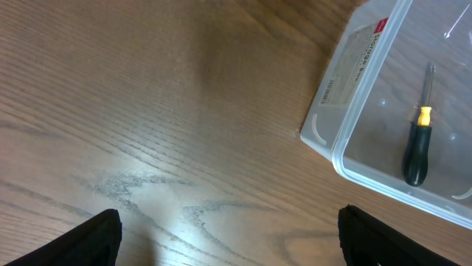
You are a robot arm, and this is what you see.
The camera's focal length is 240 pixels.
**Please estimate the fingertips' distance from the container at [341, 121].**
Around 13.1 centimeters, I'd say.

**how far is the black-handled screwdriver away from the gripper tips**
I'd put it at 30.1 centimeters.

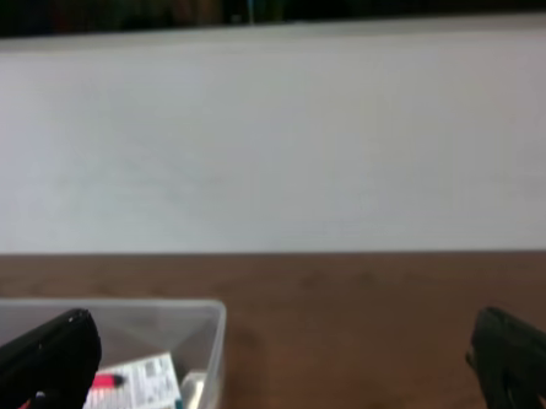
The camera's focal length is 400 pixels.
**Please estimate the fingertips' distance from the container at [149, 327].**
Around 39.9 centimeters, I'd say.

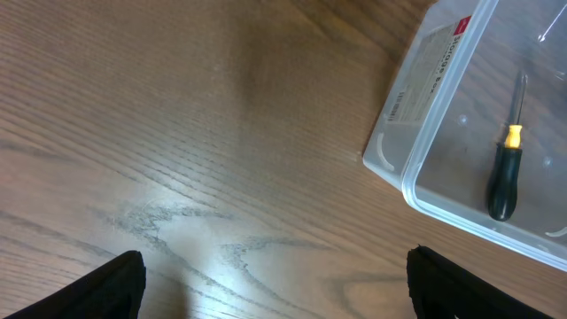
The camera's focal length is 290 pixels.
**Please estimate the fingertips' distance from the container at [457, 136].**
Around 27.0 centimeters, I'd say.

